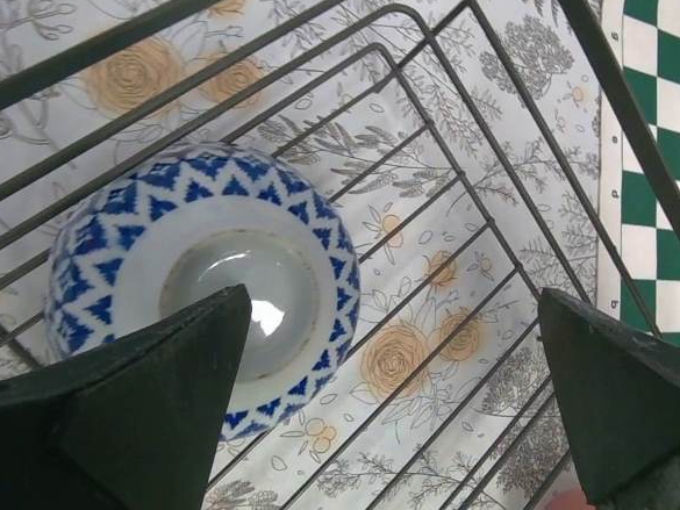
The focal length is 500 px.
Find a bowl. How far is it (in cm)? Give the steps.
Pixel: (214, 220)
Edges: (75, 212), (348, 347)
Apparent size = √((348 - 75)² + (347 - 212)²) = 305 px
Physical size ≈ 10.2 cm
Distance from the camera = focal length · physical size / apparent size = 500 · 10.2 / 305 = 16.7 cm
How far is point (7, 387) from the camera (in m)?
0.076
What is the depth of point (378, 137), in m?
0.262
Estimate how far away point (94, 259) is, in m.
0.148
